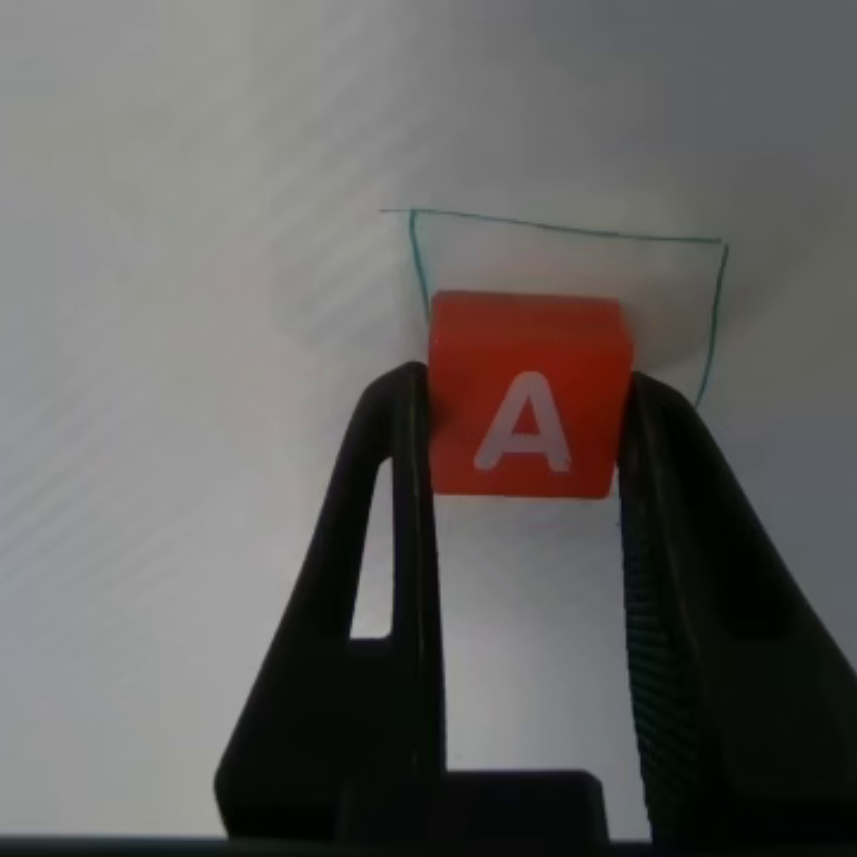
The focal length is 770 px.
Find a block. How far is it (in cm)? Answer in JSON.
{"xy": [532, 353], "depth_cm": 11.3}
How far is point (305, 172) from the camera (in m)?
0.11
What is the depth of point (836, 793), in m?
0.07
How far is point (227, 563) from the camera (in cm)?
15.8
